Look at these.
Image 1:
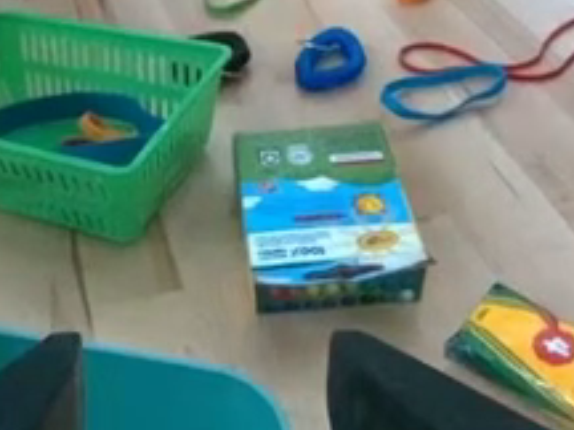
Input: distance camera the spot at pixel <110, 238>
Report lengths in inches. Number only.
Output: 15.9
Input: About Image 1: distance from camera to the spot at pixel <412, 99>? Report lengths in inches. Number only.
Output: 19.5
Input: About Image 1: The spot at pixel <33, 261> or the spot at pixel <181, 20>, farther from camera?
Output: spot at pixel <181, 20>
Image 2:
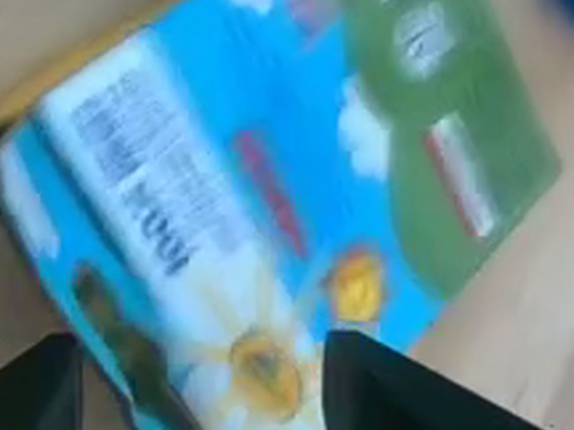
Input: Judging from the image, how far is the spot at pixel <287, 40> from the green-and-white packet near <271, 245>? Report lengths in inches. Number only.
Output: 1.3
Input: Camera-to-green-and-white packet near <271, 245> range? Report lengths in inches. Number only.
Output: 5.2
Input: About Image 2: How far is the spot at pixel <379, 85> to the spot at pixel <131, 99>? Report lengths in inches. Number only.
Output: 2.0
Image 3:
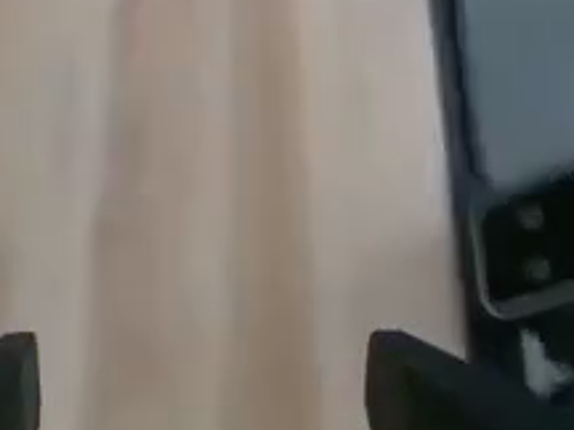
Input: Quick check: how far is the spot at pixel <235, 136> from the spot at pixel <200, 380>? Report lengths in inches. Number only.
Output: 3.2
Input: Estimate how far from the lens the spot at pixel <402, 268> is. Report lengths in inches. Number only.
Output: 11.9
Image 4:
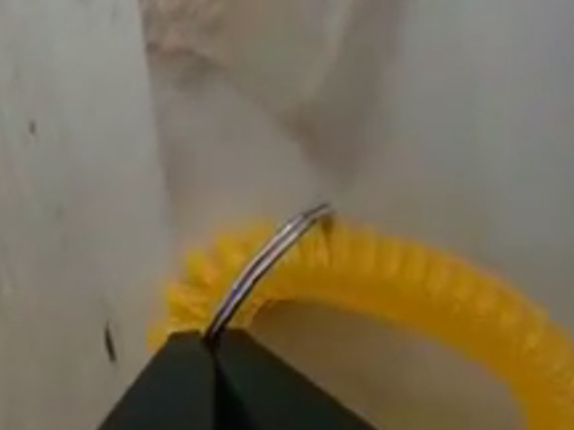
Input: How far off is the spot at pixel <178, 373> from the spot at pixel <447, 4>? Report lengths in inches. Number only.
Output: 2.6
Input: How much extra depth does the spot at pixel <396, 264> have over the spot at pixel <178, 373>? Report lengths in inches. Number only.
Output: 0.9
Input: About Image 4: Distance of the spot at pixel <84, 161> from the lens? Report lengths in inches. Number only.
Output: 4.5
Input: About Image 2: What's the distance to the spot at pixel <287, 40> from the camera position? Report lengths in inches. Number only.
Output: 5.4
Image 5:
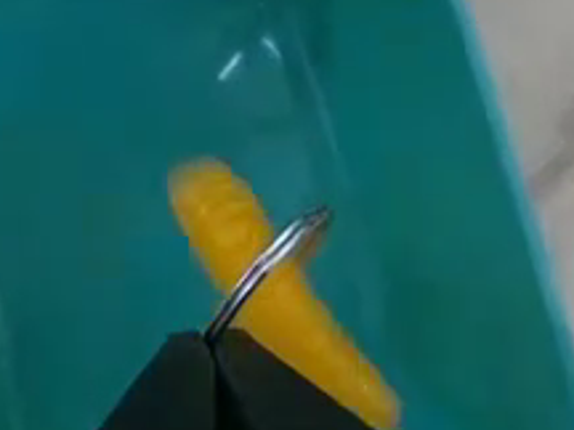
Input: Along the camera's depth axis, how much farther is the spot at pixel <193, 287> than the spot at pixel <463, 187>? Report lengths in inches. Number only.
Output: 1.6
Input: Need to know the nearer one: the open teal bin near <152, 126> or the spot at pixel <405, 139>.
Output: spot at pixel <405, 139>
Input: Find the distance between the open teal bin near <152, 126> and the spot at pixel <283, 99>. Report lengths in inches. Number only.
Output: 1.1
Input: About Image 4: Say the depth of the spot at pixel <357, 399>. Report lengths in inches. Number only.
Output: 4.8
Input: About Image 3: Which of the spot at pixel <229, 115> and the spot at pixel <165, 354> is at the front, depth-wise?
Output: spot at pixel <165, 354>
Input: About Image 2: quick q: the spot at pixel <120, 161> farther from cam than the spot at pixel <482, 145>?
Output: No
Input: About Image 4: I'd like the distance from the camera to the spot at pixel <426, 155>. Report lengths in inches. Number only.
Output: 4.8
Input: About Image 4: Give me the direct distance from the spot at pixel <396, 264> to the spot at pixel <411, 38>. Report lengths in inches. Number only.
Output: 1.2
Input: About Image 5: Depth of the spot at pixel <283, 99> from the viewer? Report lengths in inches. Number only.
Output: 7.3
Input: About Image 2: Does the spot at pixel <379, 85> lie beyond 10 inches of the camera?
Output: No
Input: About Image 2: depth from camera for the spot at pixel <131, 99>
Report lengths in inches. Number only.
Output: 4.6
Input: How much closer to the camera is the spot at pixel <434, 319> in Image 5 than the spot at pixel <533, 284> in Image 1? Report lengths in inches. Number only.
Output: 8.7
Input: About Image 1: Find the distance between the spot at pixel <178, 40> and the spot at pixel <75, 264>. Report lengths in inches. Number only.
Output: 5.0
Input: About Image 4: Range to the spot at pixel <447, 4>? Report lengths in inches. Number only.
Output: 4.8
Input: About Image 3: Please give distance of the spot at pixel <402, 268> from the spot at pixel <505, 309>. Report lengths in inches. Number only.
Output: 1.4
